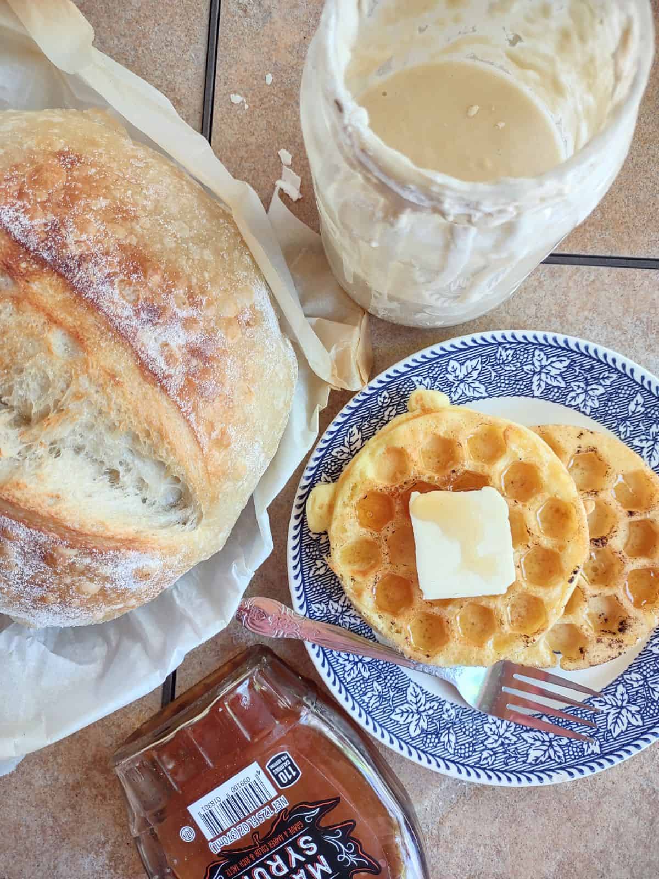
- How far off is the point at column 194, row 103 from whoever took this picture? (Unit: m) A rough figure will do. Reply in plain English.
- From the viewpoint of this photo, the point at column 194, row 103 is 0.46 m away.
- 0.54 m — is the waffle near column 391, row 538 closer than that to the camera? True or false?
- true
- Give the depth of the butter pat near column 462, row 543 relative to the camera. (Unit: m) A rough figure will do. Reply in plain English.
- The scene depth at the butter pat near column 462, row 543 is 0.41 m.
- Are the camera and the point at column 453, row 693 less than 0.2 m apart? True or false?
- false
